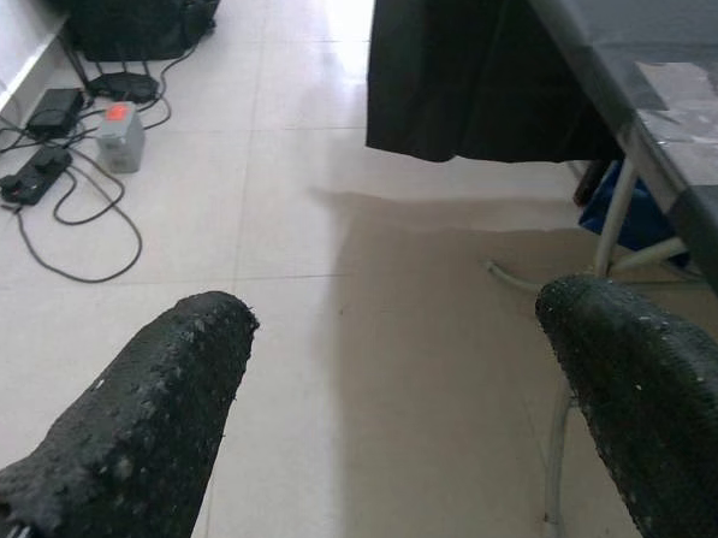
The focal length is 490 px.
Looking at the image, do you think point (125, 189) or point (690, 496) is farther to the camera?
point (125, 189)

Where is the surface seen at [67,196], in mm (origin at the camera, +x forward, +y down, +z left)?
(1119, -165, 665)

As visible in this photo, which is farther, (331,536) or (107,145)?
(107,145)

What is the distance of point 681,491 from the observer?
0.210ft

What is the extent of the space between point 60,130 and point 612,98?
52.13 inches

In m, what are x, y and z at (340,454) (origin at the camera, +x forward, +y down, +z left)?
(0.796, 0.301, 0.029)

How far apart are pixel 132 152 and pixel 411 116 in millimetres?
667

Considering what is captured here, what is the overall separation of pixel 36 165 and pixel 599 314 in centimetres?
134.1

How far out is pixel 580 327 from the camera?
0.287ft

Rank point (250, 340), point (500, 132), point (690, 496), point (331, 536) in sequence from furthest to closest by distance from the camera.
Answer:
1. point (500, 132)
2. point (331, 536)
3. point (250, 340)
4. point (690, 496)

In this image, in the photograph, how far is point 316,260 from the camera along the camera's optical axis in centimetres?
103.6

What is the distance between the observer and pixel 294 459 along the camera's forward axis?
0.785 m

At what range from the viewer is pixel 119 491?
0.188ft

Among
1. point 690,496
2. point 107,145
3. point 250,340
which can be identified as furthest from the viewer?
point 107,145

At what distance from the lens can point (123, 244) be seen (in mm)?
1032

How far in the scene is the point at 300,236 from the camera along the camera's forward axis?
1.072 meters

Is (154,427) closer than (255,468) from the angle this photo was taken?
Yes

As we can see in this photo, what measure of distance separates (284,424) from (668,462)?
80.5cm

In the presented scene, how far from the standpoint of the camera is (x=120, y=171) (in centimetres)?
117.0

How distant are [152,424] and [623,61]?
0.322m

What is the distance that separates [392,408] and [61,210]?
848mm

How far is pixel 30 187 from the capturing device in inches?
43.60

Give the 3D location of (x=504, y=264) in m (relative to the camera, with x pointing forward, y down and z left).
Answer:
(1.057, -0.011, -0.316)
